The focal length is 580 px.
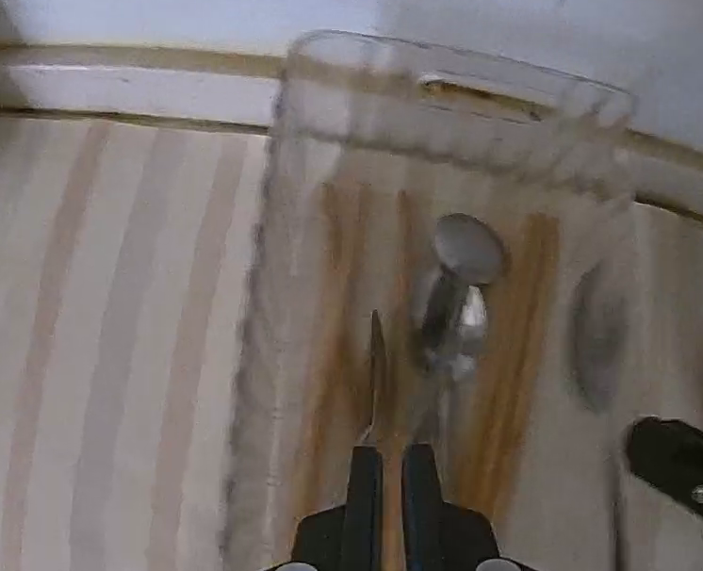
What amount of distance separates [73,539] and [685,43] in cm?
35.8

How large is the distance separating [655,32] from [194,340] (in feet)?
0.82

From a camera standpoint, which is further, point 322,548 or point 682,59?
point 682,59

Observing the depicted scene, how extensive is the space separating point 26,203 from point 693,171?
368 millimetres

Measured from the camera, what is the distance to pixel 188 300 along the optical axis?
272mm

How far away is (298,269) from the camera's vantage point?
0.28 metres

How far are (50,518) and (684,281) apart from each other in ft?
1.20

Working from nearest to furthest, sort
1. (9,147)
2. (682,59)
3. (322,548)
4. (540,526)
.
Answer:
(322,548), (682,59), (540,526), (9,147)

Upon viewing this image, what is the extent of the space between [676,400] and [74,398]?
12.37 inches

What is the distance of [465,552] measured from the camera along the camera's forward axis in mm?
84

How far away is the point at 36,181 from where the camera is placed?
0.926 ft

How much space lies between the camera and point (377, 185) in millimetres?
297

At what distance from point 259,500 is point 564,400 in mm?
157

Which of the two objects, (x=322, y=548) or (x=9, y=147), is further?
(x=9, y=147)

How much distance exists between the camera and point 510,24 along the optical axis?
222 millimetres

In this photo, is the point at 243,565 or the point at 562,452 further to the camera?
the point at 562,452

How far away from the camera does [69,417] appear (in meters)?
0.25

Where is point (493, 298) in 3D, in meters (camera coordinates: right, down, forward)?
(0.071, 0.006, 0.285)

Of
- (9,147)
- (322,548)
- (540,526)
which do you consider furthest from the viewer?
(9,147)

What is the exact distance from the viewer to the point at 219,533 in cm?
24.3

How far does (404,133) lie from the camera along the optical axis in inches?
11.49

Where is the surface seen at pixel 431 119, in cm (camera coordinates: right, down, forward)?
(3.9, -8.4, 28.1)

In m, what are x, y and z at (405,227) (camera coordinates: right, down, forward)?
(0.027, -0.029, 0.291)
